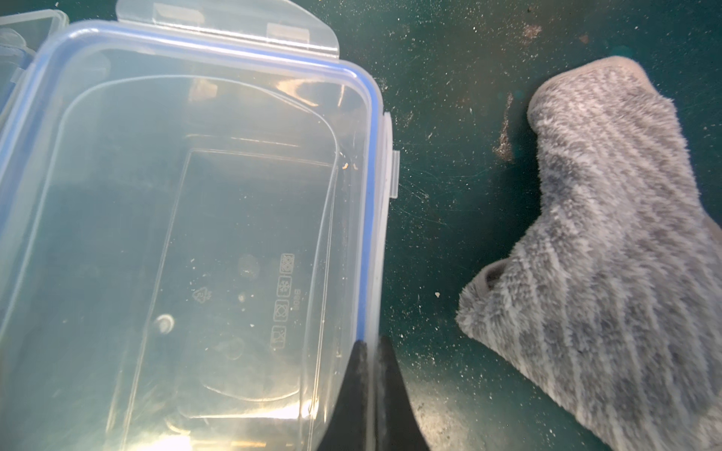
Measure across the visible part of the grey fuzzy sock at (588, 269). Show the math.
Real span ≈ 21.7 cm
Opposite edges: (588, 63), (588, 429)
Apparent span = 429 - 63 = 366 px
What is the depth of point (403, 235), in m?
0.188
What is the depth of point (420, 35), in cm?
22.4
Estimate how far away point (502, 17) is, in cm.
21.9
